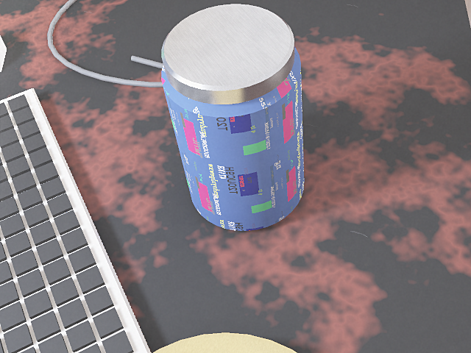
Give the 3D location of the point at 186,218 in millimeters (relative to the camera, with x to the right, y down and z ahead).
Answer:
(-38, 32, 487)

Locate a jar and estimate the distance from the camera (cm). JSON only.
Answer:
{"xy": [237, 113], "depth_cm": 37.5}

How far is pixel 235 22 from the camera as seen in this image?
0.400 m

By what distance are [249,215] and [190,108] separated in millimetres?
105

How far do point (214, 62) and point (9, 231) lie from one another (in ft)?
0.704

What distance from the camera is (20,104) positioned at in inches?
22.27

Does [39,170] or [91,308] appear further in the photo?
[39,170]

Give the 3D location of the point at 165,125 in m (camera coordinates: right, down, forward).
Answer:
(-0.062, -0.045, 0.554)

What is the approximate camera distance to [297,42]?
0.608 meters

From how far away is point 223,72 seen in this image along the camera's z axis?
371 millimetres

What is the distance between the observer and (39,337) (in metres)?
0.416

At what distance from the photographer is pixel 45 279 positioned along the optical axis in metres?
0.448

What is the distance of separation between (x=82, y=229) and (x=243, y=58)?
18.8 centimetres

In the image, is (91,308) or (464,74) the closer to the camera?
(91,308)

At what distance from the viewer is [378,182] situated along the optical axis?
1.607 ft

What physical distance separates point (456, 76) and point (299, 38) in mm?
151

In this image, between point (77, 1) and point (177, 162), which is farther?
point (77, 1)

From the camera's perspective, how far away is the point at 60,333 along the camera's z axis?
41.6cm
